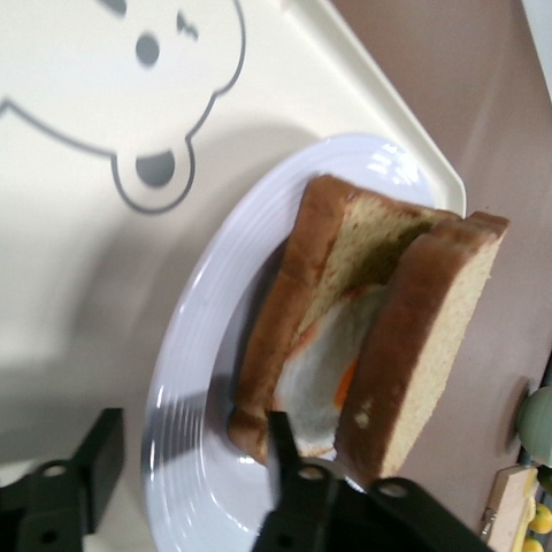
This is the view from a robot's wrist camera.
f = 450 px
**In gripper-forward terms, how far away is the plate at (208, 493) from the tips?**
about 1.0 inches

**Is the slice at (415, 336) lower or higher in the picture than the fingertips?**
higher

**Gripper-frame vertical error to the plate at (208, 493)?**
1.3 inches down

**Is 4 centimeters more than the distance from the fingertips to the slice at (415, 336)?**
no

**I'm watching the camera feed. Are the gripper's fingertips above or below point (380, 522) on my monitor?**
above

